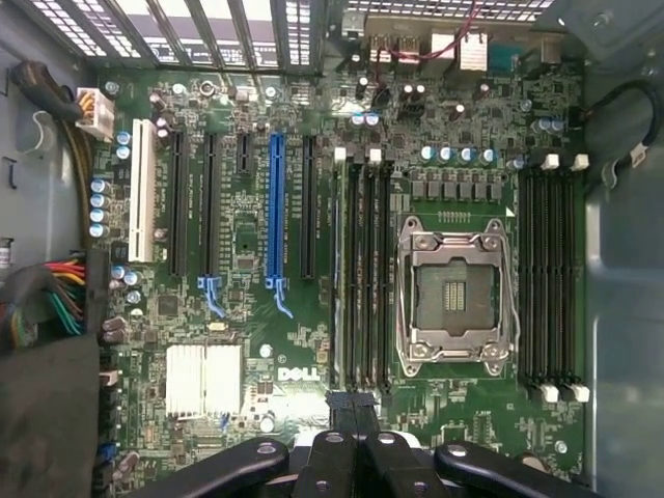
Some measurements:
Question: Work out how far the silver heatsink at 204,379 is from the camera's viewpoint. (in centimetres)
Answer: 24.8 cm

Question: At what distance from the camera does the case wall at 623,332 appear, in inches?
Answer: 9.6 in

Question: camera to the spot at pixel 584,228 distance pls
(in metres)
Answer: 0.276 m

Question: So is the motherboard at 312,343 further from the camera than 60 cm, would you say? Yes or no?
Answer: no

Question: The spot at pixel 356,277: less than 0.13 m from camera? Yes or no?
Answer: no

